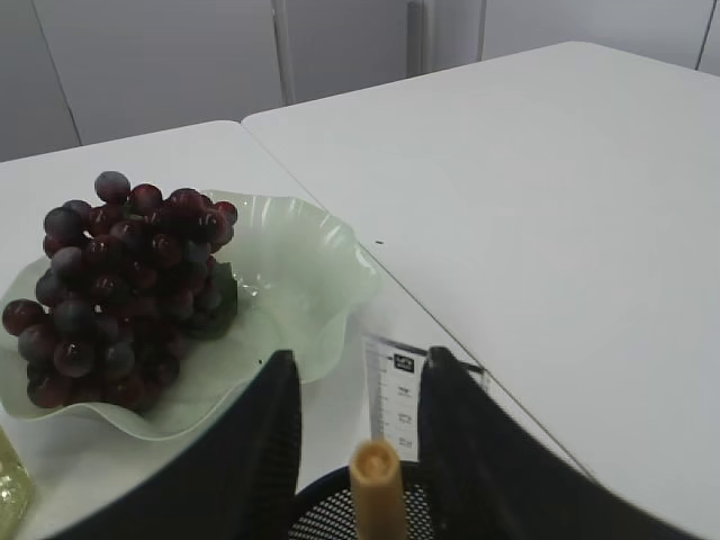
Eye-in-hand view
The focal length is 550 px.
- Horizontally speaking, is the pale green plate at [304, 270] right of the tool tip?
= no
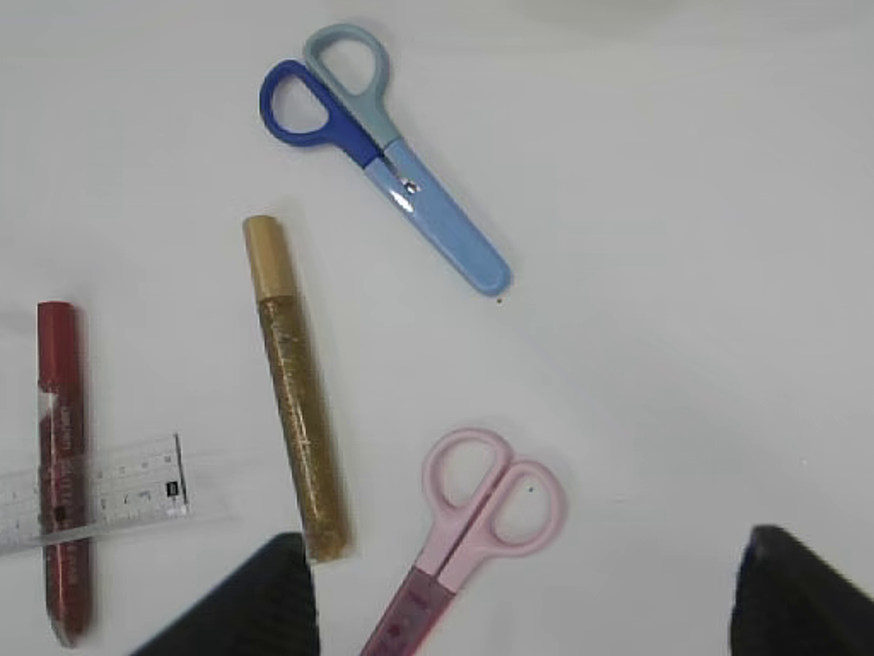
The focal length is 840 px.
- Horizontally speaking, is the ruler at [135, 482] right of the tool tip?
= no
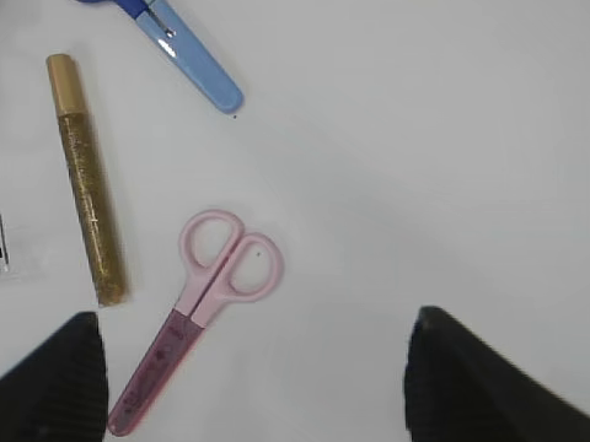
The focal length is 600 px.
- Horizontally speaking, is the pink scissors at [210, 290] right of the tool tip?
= no
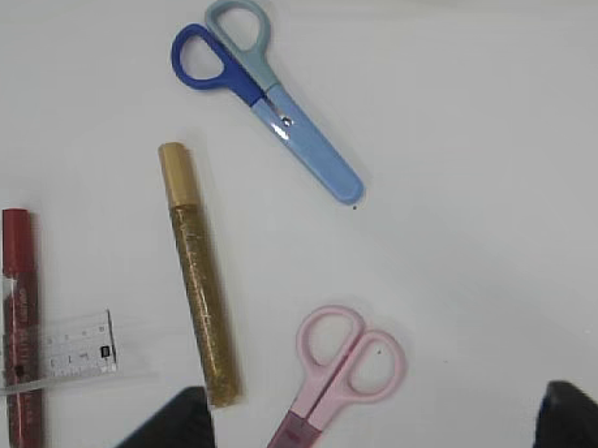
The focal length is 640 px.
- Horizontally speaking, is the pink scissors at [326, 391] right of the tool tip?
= no
